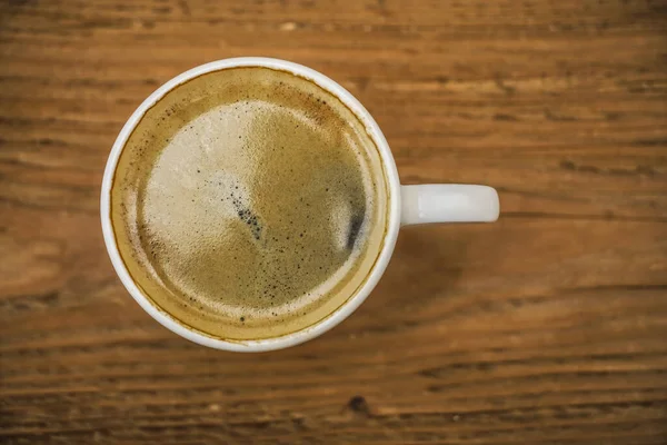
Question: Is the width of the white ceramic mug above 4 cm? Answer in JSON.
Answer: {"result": true}

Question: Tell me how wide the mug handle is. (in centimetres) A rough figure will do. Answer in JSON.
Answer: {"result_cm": 1}

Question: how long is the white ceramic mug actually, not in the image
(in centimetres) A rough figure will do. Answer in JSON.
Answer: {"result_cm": 12}

